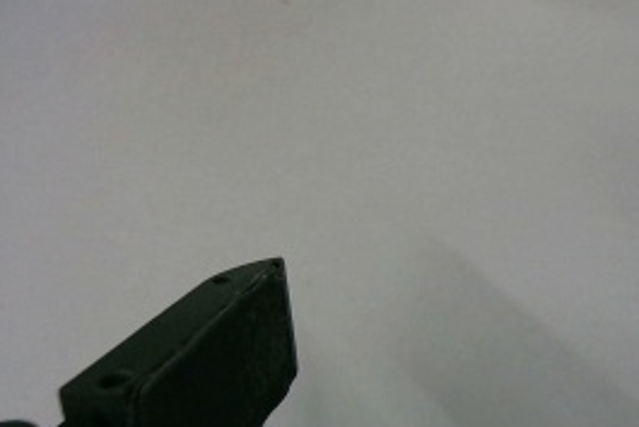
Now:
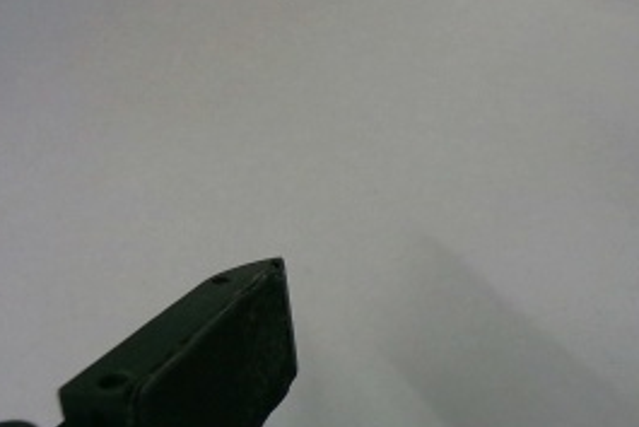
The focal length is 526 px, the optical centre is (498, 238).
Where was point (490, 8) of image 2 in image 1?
[489, 21]
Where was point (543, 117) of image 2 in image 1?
[542, 128]
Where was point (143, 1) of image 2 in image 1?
[146, 14]
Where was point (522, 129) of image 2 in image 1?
[521, 140]
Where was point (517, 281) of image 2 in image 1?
[516, 290]
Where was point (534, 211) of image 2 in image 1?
[533, 221]
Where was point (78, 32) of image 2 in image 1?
[82, 45]
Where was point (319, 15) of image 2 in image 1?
[320, 28]
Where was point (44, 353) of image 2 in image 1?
[45, 363]
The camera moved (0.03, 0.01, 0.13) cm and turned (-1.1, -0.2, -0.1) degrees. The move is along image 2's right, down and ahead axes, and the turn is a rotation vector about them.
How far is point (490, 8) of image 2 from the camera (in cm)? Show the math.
In image 1: (489, 21)
Lens distortion: small
Without the rotation = (489, 21) rotated by (1.1, 0.2, 0.1) degrees = (491, 9)
Shift in x = 491 - 490 = 1 px, too small to triangulate
Estimated depth ≈ 16.9 cm
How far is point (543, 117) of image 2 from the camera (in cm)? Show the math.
In image 1: (542, 128)
Lens distortion: small
Without the rotation = (542, 128) rotated by (1.1, 0.2, 0.1) degrees = (544, 117)
Shift in x = 544 - 543 = 1 px, too small to triangulate
Estimated depth ≈ 14.6 cm
